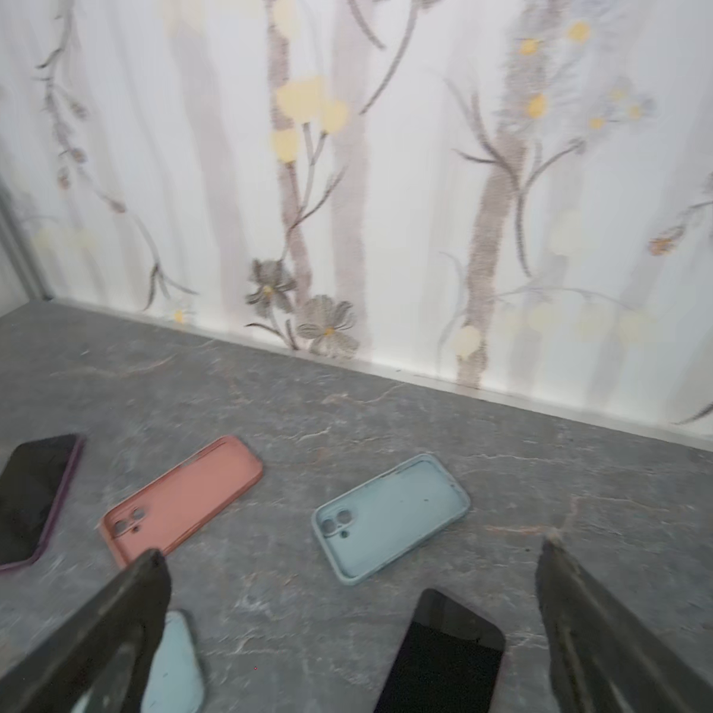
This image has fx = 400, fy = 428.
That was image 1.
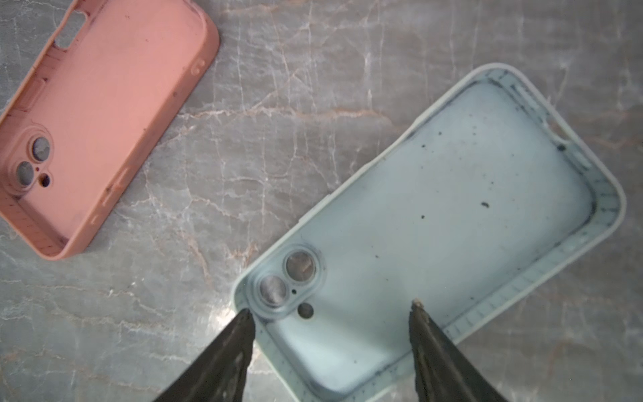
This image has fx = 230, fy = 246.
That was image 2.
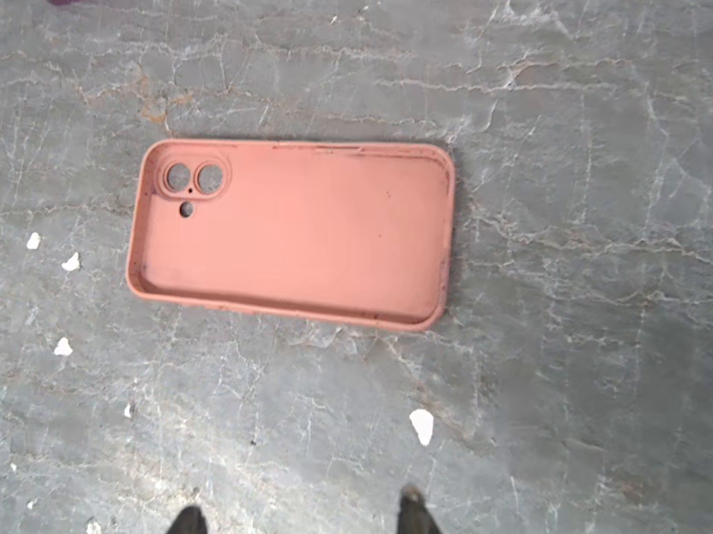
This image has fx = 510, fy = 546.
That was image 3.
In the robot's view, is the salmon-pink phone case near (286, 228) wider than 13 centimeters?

No.

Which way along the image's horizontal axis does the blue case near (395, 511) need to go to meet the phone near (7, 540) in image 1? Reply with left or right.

Left.

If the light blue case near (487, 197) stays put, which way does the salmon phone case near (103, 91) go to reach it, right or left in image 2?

Right.

